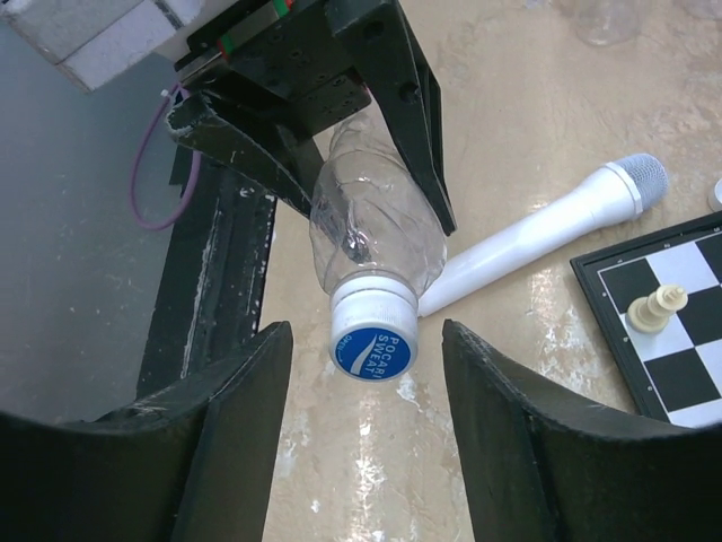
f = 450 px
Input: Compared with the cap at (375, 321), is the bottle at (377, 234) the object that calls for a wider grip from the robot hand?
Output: yes
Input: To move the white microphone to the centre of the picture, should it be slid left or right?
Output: left
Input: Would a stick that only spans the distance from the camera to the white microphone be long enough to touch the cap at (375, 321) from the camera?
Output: yes
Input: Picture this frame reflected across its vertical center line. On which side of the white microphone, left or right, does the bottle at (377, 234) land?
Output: right
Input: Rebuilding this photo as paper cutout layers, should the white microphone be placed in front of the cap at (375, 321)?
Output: no
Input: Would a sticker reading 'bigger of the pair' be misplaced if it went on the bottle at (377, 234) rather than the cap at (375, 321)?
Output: no
